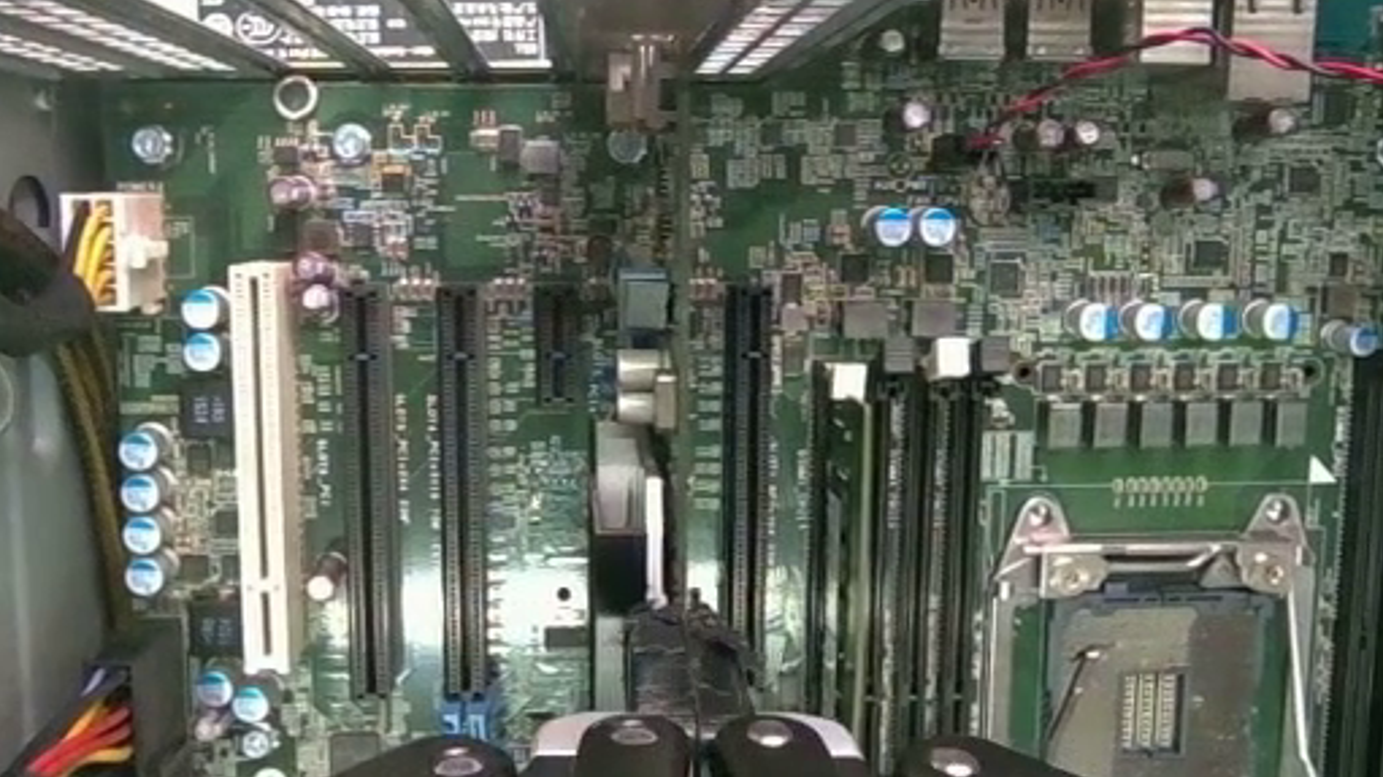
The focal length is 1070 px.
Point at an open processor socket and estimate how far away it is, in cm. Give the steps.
Pixel: (1146, 675)
Edges: (986, 676), (1308, 672)
Size in the image = √((1308 - 986)² + (676 - 672)²) = 322 px
Actual size ≈ 7.6 cm
Distance from the camera = focal length × actual size / size in the image = 1070 × 7.6 / 322 = 25.3 cm
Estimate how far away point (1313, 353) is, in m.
0.237
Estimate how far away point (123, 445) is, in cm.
22.1
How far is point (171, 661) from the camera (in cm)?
22.5
